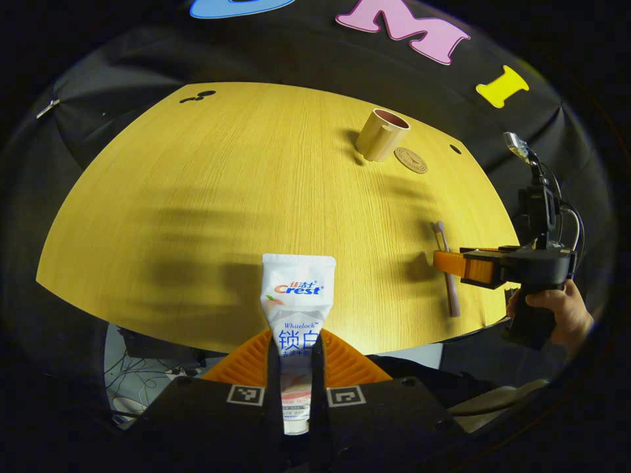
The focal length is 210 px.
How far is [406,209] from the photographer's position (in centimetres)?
34.2

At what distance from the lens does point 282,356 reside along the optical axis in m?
0.11

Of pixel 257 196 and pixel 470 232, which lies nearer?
pixel 257 196

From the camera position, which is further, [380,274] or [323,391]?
[380,274]

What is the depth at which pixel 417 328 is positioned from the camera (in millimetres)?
245

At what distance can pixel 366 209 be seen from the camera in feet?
1.03

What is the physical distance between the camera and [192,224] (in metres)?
0.23

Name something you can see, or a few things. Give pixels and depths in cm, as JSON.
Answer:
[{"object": "counter", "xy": [194, 197], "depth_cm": 25.4}, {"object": "toothpaste", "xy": [298, 309], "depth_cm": 11.7}, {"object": "cup", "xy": [381, 134], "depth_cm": 29.2}, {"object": "coaster", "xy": [410, 159], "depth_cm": 42.8}, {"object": "toothbrush", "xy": [453, 299], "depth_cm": 27.0}]

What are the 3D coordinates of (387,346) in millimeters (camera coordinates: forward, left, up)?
(224, -96, -158)

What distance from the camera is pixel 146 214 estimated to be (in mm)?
223

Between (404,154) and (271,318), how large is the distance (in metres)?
0.48

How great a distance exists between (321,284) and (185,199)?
9.47 inches

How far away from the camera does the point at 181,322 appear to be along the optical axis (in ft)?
0.59

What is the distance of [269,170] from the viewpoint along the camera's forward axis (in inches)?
12.00

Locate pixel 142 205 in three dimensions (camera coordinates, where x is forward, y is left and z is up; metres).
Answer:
(0.226, 0.249, 0.053)

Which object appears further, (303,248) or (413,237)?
(413,237)

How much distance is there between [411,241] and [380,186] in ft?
0.39

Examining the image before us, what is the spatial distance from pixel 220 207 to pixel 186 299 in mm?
140
